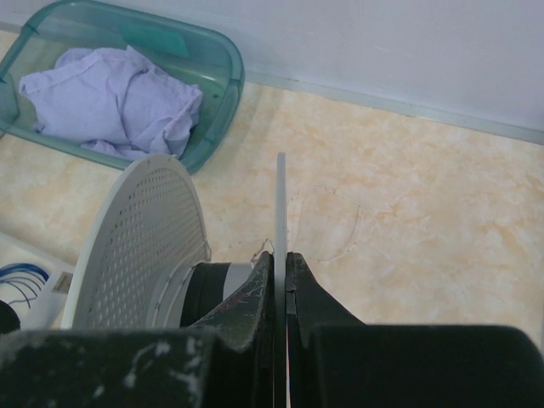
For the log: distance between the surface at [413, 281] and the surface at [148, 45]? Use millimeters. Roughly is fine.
approx. 565 millimetres
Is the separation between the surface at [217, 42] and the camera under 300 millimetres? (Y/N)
N
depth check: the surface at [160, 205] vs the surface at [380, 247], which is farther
the surface at [380, 247]
